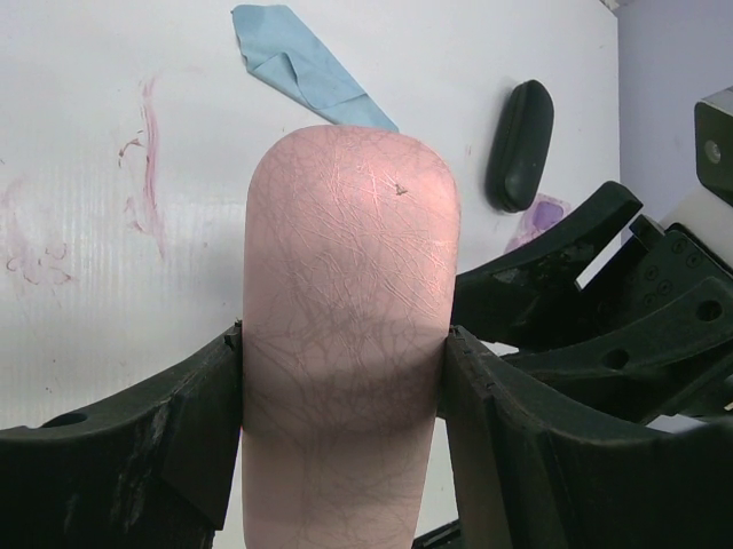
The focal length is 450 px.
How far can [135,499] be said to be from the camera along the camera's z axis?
7.1 centimetres

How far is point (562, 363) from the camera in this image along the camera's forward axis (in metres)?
0.17

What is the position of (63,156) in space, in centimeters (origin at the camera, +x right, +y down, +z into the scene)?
(-17.3, -7.0, 25.1)

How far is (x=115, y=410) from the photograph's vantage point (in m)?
0.08

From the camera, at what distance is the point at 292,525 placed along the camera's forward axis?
0.14 metres

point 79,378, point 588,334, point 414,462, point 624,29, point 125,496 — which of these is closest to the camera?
point 125,496

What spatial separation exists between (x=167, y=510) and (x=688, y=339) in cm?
16.0

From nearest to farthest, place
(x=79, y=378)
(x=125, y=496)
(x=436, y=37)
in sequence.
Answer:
(x=125, y=496) < (x=79, y=378) < (x=436, y=37)

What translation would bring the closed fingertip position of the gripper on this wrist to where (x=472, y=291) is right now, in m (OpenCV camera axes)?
(0.057, -0.013, 0.073)

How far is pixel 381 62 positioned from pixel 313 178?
0.34 meters

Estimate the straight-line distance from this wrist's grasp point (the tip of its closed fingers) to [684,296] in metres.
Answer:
0.12

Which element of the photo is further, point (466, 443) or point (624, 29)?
point (624, 29)

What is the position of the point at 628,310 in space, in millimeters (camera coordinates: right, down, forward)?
(113, 13, 195)

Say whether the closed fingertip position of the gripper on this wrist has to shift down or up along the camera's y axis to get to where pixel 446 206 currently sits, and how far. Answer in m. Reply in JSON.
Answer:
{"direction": "up", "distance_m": 0.039}

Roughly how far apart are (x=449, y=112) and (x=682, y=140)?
471 millimetres

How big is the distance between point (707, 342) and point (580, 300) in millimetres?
79

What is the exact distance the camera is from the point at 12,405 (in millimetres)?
234

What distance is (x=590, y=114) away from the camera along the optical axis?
26.40 inches

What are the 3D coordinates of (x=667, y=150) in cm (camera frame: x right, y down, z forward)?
(47.7, -20.8, 71.1)

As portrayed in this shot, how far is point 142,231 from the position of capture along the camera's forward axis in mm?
276

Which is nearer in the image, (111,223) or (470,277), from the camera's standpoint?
(470,277)

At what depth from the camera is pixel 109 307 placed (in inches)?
10.38

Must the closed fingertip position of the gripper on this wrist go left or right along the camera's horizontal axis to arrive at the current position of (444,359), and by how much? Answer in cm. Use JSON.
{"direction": "right", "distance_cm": 2.9}

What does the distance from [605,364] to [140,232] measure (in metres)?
0.26

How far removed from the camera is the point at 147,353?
276mm

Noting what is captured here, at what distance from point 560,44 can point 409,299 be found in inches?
25.45

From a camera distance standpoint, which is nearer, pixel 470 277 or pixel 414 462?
pixel 414 462
